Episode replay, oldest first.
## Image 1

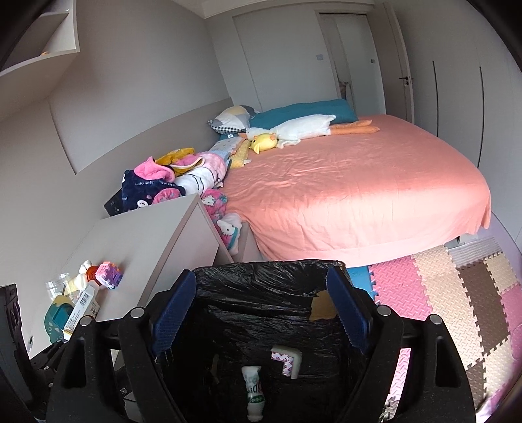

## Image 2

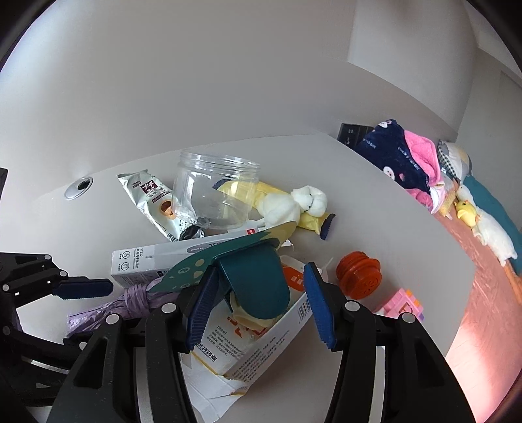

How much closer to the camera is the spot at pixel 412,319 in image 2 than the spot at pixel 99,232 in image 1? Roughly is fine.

46cm

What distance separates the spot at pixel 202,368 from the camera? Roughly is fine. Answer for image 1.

34cm

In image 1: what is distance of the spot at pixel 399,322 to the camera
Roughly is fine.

6cm

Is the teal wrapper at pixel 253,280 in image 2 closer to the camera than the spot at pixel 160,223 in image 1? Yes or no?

yes

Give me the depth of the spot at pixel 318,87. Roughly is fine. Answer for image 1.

236cm

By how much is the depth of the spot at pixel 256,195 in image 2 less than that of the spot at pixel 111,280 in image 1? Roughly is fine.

6cm

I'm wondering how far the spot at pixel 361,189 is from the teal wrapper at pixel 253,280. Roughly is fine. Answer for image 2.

27cm

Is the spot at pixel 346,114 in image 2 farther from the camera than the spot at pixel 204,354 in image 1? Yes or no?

yes

